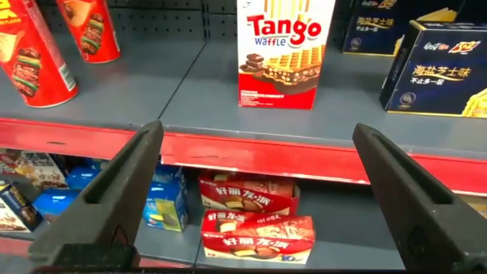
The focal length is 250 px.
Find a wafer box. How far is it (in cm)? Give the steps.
Position in the image: (283, 52)
Endpoints: (238, 54), (324, 54)
Size in the image = 324 − 238 = 86 px
Real size ≈ 9.9 cm
Distance from the camera = focal length × real size ÷ size in the image = 250 × 9.9 ÷ 86 = 28.8 cm
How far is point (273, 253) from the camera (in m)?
0.559
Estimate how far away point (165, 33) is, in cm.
53.4
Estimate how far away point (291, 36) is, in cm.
27.4
